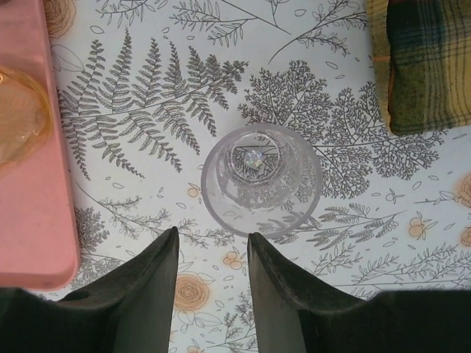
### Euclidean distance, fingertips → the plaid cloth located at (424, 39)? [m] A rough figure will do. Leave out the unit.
0.16

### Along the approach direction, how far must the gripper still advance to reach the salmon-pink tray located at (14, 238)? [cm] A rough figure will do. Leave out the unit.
6

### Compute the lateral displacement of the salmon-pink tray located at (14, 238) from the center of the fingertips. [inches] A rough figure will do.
7 to the left

